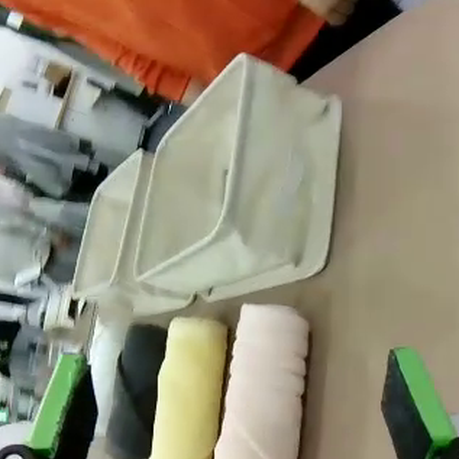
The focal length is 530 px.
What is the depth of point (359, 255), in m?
0.504
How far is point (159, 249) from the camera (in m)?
0.741
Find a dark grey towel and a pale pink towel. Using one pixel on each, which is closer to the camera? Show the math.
Dark grey towel: at (131, 422), depth ≈ 74.2 cm
Pale pink towel: at (259, 433), depth ≈ 46.5 cm
Depths: 46.5 < 74.2
Answer: pale pink towel
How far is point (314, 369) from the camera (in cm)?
51.3
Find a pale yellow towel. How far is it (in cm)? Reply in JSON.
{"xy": [186, 426], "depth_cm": 60.1}
